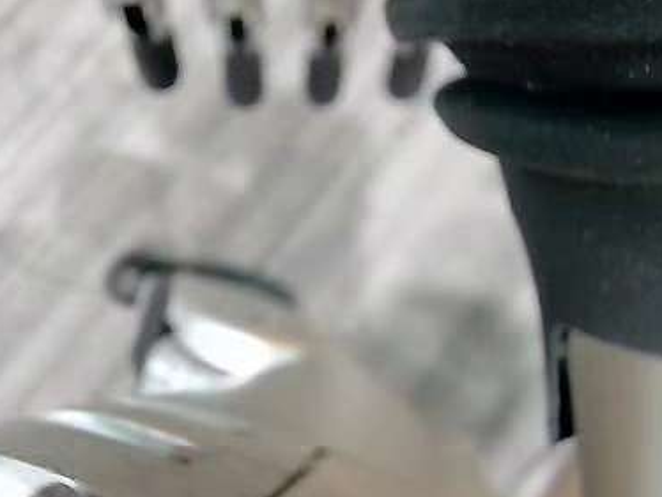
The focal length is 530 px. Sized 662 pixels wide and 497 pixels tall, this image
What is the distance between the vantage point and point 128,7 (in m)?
0.14

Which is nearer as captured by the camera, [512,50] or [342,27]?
[512,50]

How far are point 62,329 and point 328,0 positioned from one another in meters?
0.46

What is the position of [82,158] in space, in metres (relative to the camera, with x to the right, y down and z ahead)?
(-0.242, -0.088, 0.491)

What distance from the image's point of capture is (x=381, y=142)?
570 mm

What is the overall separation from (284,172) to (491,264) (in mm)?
246

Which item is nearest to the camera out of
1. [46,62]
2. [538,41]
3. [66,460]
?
[538,41]

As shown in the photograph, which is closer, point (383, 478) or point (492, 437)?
point (383, 478)

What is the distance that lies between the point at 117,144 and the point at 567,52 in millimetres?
499

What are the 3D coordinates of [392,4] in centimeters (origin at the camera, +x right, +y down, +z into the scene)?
(1.0, -3.9, 8.4)

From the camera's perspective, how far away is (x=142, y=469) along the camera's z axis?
152mm

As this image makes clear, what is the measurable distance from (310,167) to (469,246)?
0.19 meters

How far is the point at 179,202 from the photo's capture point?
0.52 m

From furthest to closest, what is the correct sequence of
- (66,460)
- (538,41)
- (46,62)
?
(46,62), (66,460), (538,41)

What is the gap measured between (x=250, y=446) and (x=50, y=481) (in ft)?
0.21

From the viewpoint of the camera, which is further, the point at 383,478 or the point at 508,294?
the point at 508,294

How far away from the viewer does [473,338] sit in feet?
1.98

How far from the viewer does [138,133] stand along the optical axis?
0.50 meters

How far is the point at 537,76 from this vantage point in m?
0.07

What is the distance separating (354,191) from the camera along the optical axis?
1.850 ft

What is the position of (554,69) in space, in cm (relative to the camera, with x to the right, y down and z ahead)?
(2.8, -2.2, 6.9)

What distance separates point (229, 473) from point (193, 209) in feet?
1.28

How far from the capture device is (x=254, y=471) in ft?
0.54
